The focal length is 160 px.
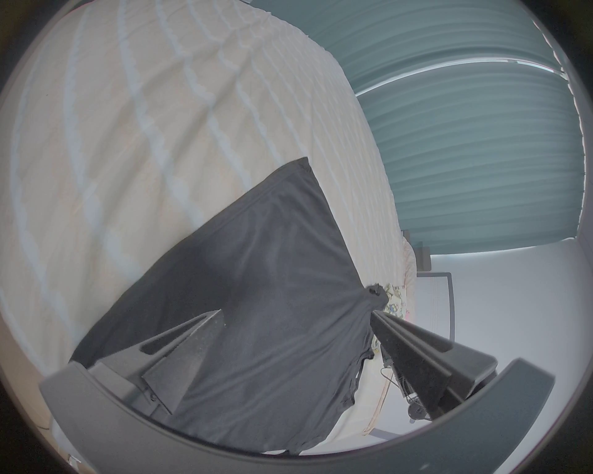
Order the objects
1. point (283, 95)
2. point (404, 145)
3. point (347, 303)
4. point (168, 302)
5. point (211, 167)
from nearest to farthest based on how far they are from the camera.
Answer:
point (168, 302), point (211, 167), point (283, 95), point (347, 303), point (404, 145)

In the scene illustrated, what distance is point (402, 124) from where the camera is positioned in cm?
97.5

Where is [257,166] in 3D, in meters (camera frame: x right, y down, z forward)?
(-0.051, -0.093, 0.198)

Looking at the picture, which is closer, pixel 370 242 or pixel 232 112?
pixel 232 112

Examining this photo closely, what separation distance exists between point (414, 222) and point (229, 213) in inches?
72.62

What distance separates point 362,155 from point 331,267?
1.712ft

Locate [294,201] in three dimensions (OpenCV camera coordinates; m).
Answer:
(-0.002, -0.054, 0.239)

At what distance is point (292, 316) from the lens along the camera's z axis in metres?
0.22

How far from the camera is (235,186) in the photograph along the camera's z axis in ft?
0.57

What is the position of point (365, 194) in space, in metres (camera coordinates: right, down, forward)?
(0.243, -0.149, 0.528)

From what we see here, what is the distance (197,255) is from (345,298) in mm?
314

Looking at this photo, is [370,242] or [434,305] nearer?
[370,242]

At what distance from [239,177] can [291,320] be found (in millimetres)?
205

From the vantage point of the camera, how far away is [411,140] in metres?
1.01

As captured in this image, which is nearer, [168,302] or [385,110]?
[168,302]

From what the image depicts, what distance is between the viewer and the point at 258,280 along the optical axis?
0.18 meters

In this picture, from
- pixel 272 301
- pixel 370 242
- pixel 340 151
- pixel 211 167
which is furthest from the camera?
pixel 370 242

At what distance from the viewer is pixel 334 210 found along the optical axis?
0.34m

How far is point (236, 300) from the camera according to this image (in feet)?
0.52

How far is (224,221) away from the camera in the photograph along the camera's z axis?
0.521 feet

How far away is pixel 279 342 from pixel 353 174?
0.47 m

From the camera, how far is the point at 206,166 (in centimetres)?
14.7

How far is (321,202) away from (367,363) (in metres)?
0.61
